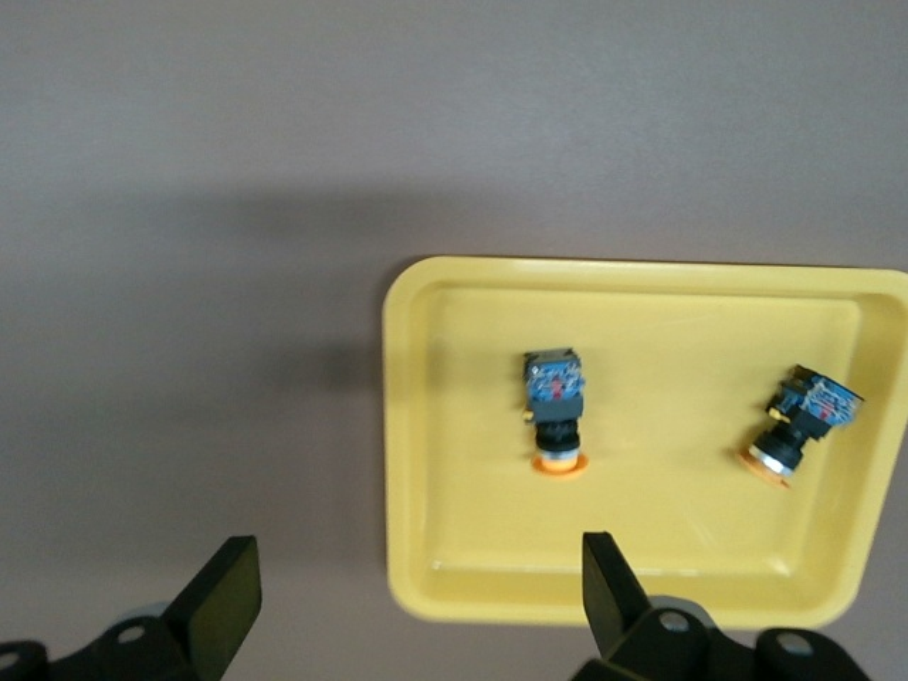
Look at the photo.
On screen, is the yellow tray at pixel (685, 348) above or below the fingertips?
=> Above.
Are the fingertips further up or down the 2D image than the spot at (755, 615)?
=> Up.
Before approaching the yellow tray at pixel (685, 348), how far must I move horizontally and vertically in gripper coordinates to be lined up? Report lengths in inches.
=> 6.5 inches to the right; 1.3 inches up.
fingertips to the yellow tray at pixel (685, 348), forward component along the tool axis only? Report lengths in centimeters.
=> 20.2 centimeters.
